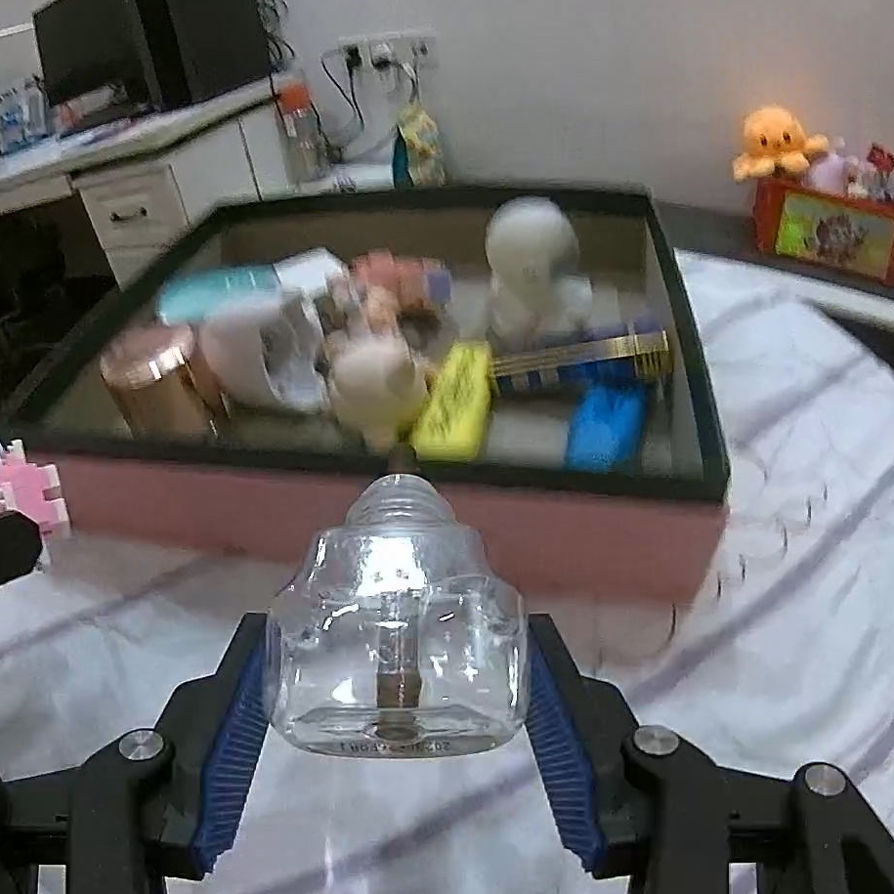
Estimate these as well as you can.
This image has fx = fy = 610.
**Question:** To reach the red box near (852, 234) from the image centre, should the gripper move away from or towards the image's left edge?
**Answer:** away from

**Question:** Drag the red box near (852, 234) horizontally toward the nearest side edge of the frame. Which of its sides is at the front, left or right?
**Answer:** right

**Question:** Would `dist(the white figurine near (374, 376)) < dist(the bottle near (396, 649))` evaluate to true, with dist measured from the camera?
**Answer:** no

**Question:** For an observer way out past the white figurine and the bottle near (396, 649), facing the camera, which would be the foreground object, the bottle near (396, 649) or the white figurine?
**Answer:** the white figurine

